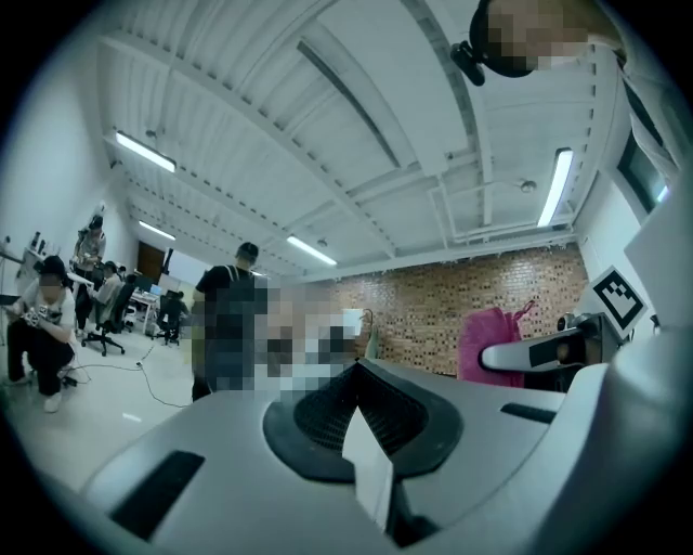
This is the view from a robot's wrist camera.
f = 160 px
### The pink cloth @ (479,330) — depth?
The pink cloth @ (479,330) is at a depth of 157 millimetres.

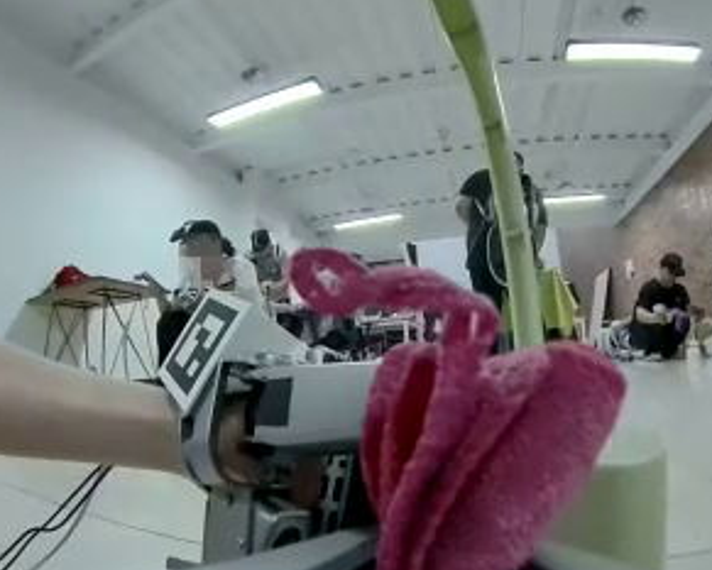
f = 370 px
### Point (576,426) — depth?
Point (576,426) is at a depth of 62 millimetres.

